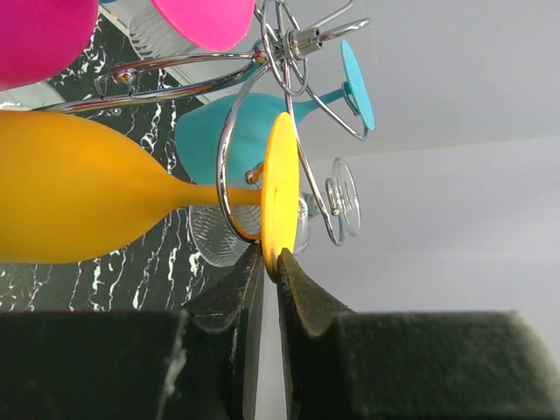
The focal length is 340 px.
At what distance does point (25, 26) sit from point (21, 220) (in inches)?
3.17

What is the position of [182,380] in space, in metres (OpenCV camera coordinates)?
(-0.010, 0.019, 0.038)

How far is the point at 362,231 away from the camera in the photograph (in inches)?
30.23

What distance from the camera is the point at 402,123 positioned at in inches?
27.46

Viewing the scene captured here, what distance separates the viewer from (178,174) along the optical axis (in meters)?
0.569

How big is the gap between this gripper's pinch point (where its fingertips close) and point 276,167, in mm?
38

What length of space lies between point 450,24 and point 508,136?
33.2 centimetres

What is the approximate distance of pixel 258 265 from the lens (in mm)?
126

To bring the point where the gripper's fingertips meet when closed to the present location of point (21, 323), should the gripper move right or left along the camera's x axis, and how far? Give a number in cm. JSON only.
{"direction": "left", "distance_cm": 2.3}

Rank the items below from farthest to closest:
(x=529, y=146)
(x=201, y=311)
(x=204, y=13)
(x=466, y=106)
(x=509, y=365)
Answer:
(x=529, y=146)
(x=466, y=106)
(x=204, y=13)
(x=201, y=311)
(x=509, y=365)

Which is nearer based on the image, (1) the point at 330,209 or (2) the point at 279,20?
(2) the point at 279,20

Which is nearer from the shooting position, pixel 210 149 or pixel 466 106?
pixel 210 149

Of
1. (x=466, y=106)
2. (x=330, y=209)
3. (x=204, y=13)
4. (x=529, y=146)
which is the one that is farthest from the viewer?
(x=529, y=146)

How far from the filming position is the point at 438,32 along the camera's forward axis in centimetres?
48.6

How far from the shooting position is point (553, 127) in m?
0.636

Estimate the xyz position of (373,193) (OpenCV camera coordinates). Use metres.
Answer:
(0.229, -0.043, 0.788)

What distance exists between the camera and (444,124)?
0.678 meters

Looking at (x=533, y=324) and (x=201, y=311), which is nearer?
(x=201, y=311)

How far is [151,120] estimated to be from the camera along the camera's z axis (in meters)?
0.522

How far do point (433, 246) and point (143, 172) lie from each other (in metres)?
0.658

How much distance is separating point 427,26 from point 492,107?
233mm

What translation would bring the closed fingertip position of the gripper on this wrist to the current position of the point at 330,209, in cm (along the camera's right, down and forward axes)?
(3.9, -2.1, 7.9)

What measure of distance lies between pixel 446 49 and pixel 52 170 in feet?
1.835

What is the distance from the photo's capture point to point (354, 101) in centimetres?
26.1

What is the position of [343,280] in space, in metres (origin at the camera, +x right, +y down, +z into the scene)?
(0.152, 0.148, 0.747)

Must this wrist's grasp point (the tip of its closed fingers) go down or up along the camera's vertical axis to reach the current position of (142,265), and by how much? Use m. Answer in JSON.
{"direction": "down", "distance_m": 0.057}

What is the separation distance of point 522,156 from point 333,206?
64.2cm
